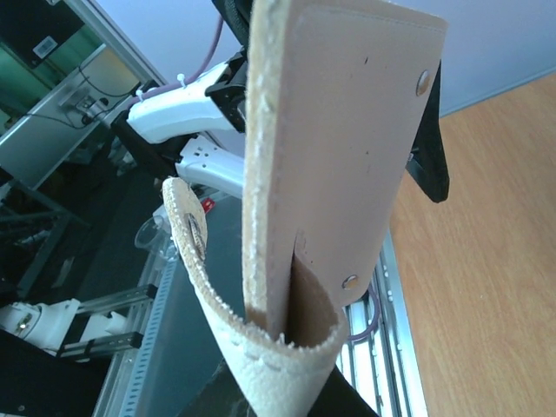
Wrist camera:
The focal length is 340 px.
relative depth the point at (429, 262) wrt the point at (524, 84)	-10.7 cm
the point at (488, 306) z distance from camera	42.1 cm
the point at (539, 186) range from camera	47.6 cm
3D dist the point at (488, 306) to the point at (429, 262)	9.5 cm
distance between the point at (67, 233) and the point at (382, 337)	379.5 cm
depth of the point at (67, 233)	349.1 cm
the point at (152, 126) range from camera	44.3 cm
